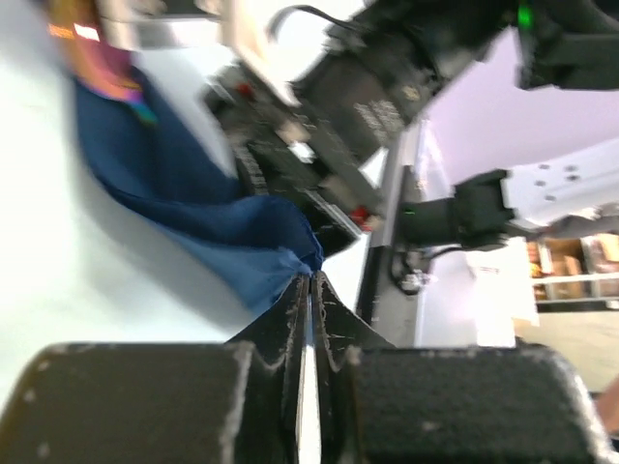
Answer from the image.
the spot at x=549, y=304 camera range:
409.6 cm
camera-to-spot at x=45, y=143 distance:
16.4 cm
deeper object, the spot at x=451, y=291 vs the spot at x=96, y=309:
the spot at x=451, y=291
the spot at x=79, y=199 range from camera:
17.2 cm
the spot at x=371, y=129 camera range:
17.8 cm
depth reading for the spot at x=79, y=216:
17.1 cm
